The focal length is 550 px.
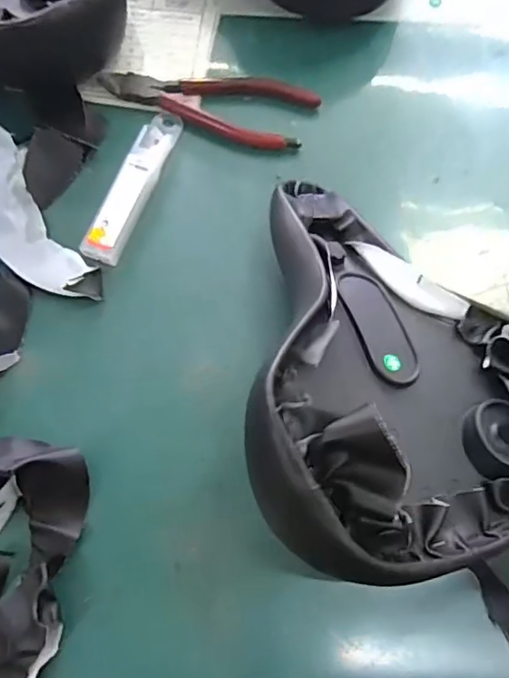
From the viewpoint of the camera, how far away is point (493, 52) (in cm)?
46.4

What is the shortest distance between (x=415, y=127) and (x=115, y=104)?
22.4cm

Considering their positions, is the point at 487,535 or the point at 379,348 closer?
the point at 487,535

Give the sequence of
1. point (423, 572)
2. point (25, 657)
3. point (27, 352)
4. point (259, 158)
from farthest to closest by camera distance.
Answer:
point (259, 158) → point (27, 352) → point (25, 657) → point (423, 572)

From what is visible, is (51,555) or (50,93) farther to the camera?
(50,93)

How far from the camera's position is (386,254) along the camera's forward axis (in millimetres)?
335

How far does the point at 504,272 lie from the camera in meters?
0.381

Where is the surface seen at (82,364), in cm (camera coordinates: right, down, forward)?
(-11.3, 2.0, 36.8)

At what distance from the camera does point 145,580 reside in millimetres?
318

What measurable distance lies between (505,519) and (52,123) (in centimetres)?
39.9

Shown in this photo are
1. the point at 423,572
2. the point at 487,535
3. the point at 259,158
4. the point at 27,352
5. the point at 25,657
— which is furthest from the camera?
the point at 259,158

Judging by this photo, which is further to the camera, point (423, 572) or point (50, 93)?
point (50, 93)

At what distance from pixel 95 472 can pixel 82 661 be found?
11.0 centimetres

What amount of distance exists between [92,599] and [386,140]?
14.82 inches

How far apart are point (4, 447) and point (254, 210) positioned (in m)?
0.232

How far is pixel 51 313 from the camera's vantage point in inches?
15.05

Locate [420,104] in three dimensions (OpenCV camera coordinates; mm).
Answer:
(126, -172, 436)

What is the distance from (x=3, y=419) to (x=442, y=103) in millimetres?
388

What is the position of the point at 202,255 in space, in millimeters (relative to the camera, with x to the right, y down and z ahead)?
(-36, -55, 400)

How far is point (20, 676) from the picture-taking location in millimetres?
296

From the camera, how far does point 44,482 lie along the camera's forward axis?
1.062ft

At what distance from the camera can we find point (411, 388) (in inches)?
11.55

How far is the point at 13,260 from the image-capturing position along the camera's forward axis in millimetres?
392
